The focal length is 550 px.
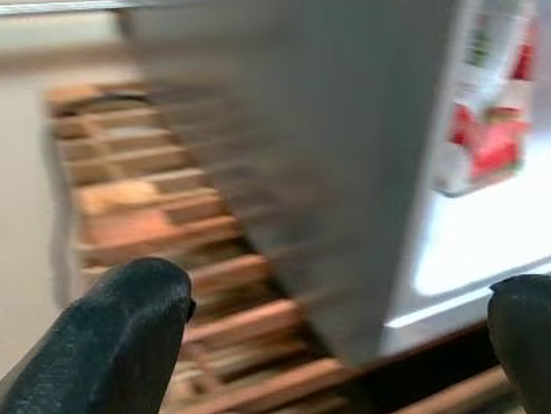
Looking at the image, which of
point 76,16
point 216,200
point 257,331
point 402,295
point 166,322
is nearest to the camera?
point 166,322

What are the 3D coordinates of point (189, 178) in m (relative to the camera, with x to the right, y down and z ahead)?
(-0.067, -0.022, 0.432)

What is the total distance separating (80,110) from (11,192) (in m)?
0.116

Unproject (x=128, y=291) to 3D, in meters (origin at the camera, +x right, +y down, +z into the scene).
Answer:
(-0.022, 0.013, 0.082)

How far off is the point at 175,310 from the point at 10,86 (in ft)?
1.669

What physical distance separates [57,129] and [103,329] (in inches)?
20.60

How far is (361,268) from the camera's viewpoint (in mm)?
241

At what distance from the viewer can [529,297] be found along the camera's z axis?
89mm

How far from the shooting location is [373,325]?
0.790 ft

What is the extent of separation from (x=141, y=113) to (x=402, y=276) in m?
0.395

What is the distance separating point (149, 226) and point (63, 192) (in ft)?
0.888

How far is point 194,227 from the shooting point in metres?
0.379

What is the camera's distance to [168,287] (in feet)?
0.304

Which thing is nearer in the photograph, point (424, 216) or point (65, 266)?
point (424, 216)

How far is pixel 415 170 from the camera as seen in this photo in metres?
0.196

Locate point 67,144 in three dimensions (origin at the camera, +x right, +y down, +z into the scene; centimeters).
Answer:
(-18.2, -5.4, 49.0)

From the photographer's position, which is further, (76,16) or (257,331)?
(76,16)

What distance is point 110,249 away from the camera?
13.84 inches

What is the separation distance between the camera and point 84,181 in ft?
1.401

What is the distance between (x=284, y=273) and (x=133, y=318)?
24.4 cm

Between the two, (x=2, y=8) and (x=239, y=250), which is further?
(x=2, y=8)

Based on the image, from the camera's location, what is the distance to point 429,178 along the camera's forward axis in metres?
0.193

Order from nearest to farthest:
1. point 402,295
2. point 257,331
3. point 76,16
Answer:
point 402,295, point 257,331, point 76,16
